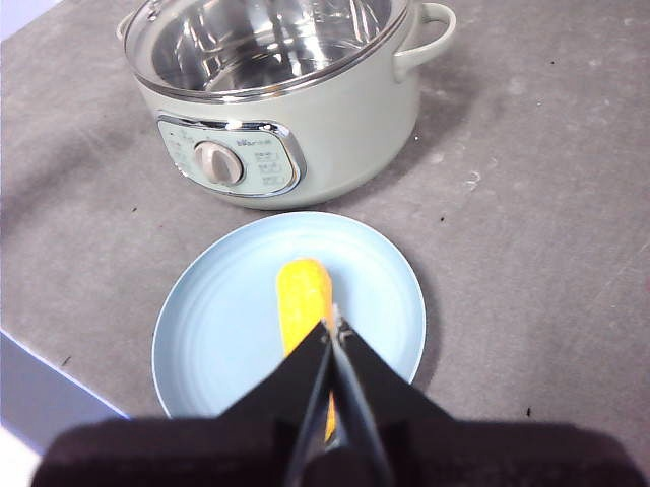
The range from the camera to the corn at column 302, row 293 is thirteen inches.
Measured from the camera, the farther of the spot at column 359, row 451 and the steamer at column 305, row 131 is the steamer at column 305, row 131.
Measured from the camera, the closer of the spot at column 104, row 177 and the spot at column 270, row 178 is the spot at column 270, row 178.
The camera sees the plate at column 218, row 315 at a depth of fifteen inches.
